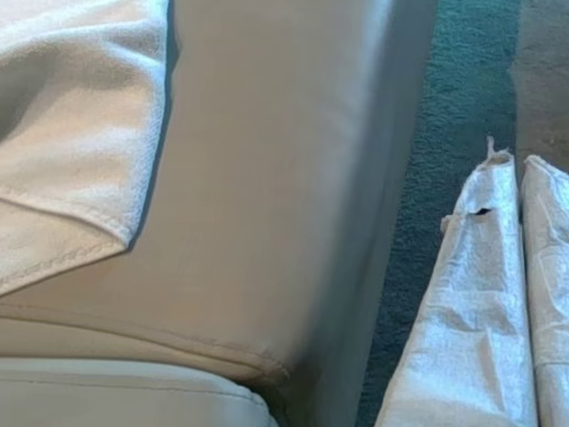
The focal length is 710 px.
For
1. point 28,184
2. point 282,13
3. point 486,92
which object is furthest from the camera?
point 486,92

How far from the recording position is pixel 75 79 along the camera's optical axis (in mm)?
454

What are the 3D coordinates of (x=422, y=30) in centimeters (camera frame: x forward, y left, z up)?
(67.7, -13.3, 17.8)

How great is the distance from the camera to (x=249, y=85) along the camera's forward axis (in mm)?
466

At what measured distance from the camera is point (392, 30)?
526mm

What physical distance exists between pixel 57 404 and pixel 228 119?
0.186 meters

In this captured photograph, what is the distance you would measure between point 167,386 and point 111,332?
4.9 centimetres

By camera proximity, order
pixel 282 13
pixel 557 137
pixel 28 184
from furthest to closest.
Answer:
pixel 557 137, pixel 282 13, pixel 28 184

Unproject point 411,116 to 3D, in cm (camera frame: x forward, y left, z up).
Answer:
(63.1, -11.4, 8.7)

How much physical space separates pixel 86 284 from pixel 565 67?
0.886 m

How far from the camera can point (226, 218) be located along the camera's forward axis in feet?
1.338

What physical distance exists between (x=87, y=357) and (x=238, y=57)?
0.694 ft

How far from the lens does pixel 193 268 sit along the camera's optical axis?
1.288 feet

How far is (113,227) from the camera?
40.4 cm

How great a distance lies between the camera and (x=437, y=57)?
3.621 ft

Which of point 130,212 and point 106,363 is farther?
point 130,212

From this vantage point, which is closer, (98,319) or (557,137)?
(98,319)

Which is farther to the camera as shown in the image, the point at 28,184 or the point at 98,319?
the point at 28,184

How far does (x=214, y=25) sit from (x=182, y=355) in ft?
0.782

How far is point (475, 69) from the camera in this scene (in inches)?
42.48

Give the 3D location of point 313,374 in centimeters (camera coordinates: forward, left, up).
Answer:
(39.3, -1.7, -8.8)

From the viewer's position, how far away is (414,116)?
64.6 cm

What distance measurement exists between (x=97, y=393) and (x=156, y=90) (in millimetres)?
185
